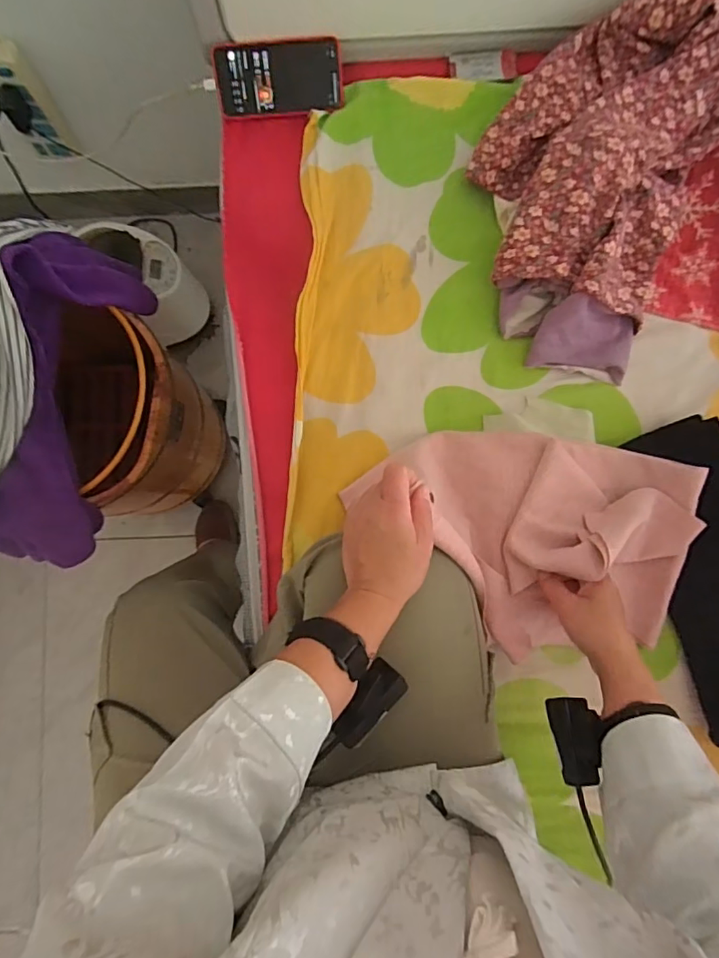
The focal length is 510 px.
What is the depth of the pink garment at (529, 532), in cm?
53.1
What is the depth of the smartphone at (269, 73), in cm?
63.5
